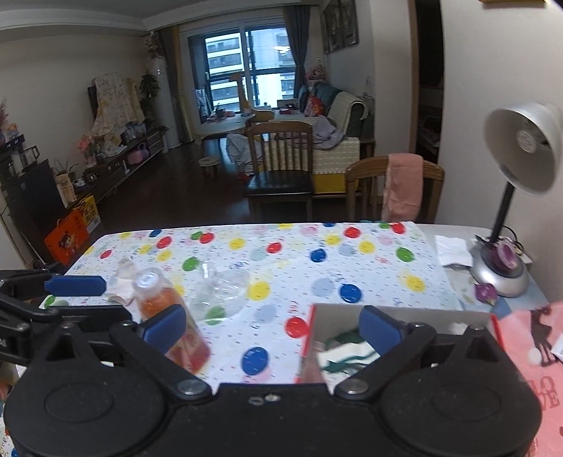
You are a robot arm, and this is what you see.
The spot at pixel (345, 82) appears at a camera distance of 270.7 cm.
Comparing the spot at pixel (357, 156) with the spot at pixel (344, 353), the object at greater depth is the spot at pixel (357, 156).
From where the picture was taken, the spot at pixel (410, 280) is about 52.5 cm away.
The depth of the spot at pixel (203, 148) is 350.5 cm.
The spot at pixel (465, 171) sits 85.2 cm from the camera.
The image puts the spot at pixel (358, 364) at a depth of 30.4 cm.
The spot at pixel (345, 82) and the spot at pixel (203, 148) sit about 201.1 cm from each other.
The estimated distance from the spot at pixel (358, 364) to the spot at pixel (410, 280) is 28.8 cm.
